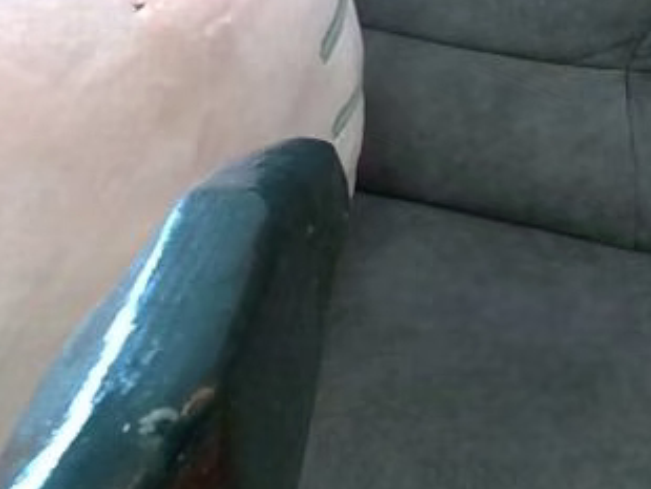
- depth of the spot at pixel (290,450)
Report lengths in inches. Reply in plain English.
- Along the camera's viewing axis, the spot at pixel (290,450) is 3.0 inches out.
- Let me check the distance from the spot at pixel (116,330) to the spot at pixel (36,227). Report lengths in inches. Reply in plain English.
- distance from the spot at pixel (116,330) to the spot at pixel (36,227) is roughly 8.0 inches
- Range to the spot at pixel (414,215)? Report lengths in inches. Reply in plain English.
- Along the camera's viewing axis, the spot at pixel (414,215) is 22.7 inches out.
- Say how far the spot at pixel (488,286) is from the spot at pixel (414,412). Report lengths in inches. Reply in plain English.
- The direct distance between the spot at pixel (488,286) and the spot at pixel (414,412) works out to 4.2 inches.
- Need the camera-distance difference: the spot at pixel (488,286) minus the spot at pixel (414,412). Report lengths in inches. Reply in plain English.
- Relative to the spot at pixel (414,412), the spot at pixel (488,286) is further back by 2.7 inches.
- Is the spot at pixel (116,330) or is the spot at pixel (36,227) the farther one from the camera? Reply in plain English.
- Of the spot at pixel (116,330) and the spot at pixel (36,227), the camera is farther from the spot at pixel (36,227).
